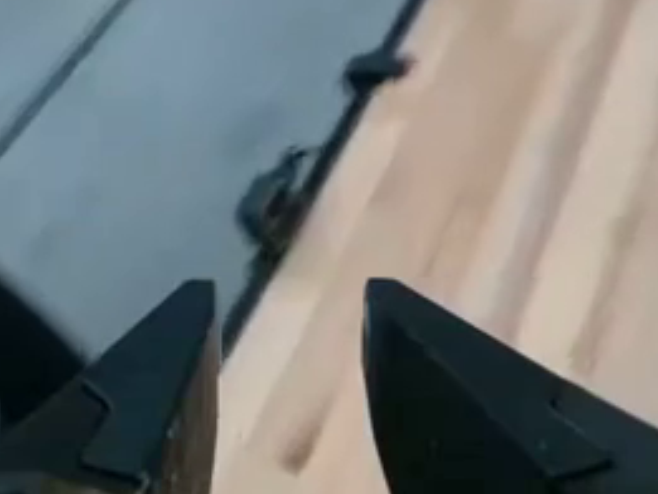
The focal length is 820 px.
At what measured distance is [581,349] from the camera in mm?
542

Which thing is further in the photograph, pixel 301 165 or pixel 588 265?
pixel 301 165

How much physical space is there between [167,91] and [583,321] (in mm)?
1848

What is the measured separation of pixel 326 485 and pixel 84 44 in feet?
7.585

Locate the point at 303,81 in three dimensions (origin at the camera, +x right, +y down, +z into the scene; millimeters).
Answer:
(-69, -425, 2085)

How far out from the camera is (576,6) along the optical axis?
2.428 feet

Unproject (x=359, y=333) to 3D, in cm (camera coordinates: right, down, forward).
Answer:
(1.9, 6.0, 59.3)

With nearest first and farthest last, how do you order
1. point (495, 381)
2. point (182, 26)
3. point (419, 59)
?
point (495, 381) → point (419, 59) → point (182, 26)

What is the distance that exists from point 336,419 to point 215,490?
0.302 feet

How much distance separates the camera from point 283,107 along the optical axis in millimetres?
2041

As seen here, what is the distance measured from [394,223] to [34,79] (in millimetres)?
2150

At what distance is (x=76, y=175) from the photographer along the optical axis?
2.098 m

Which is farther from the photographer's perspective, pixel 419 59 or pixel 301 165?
pixel 419 59

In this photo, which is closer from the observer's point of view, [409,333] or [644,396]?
[409,333]

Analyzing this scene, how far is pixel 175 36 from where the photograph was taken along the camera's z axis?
242.1 cm

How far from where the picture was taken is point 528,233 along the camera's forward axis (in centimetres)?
60.6

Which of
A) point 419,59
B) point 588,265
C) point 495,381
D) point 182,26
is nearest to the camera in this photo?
point 495,381

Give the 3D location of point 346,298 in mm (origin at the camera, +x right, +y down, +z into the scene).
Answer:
(10, 37, 614)

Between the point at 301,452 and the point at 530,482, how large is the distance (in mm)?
497

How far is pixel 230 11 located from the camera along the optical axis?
2428 millimetres

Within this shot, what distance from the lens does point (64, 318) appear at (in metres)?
1.762

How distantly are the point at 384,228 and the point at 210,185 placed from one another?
132.3 centimetres

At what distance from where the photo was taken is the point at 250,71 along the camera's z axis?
2.184 m
